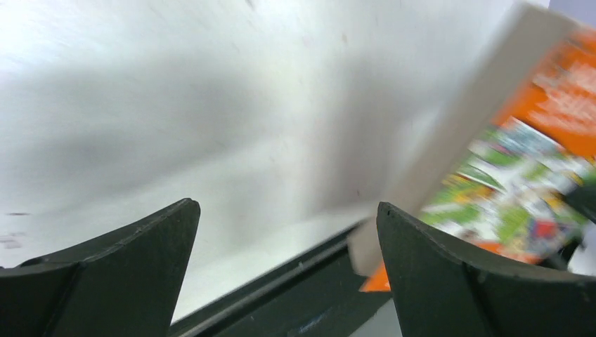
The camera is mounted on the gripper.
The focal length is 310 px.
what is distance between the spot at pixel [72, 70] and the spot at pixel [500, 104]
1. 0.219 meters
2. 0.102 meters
1

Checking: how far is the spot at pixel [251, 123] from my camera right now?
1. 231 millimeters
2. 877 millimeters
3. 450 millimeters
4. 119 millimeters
1

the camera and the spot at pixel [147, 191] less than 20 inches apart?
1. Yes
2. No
1

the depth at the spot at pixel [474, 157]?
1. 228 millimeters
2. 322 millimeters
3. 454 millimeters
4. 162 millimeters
4

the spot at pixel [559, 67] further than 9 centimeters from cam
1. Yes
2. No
1

